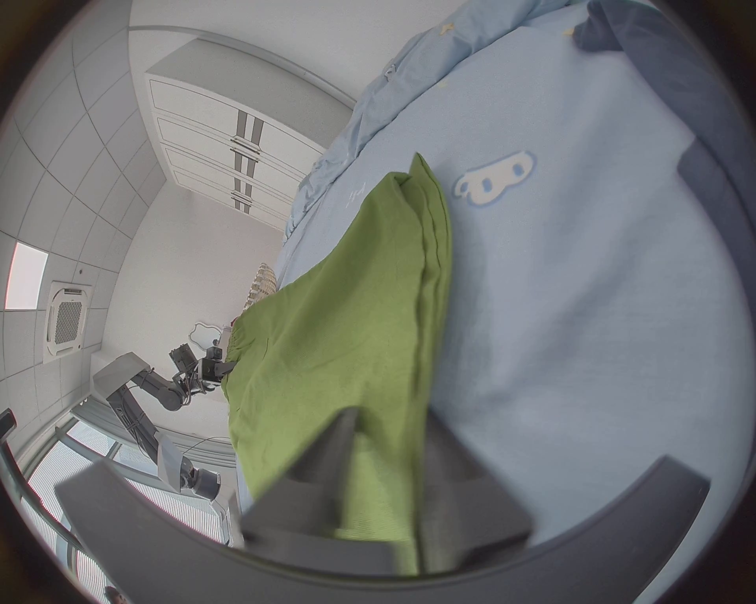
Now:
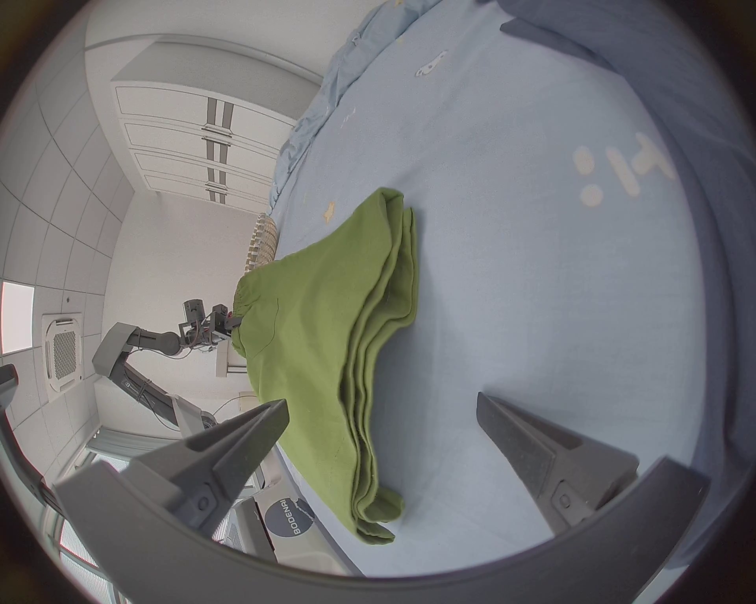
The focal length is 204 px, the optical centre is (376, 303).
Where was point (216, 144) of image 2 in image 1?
[244, 157]
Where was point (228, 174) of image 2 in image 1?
[254, 187]
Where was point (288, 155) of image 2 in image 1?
[306, 193]
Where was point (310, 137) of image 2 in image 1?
[327, 183]
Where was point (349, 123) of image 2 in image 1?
[353, 208]
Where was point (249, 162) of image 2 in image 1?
[275, 180]
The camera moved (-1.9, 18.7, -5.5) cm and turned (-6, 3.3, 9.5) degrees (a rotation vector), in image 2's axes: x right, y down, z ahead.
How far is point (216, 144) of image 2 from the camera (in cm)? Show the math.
In image 1: (244, 157)
Lens distortion: too large to triangulate
Depth ≈ 105.9 cm
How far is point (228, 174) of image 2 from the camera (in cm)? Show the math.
In image 1: (254, 187)
Lens distortion: too large to triangulate
Depth ≈ 143.3 cm
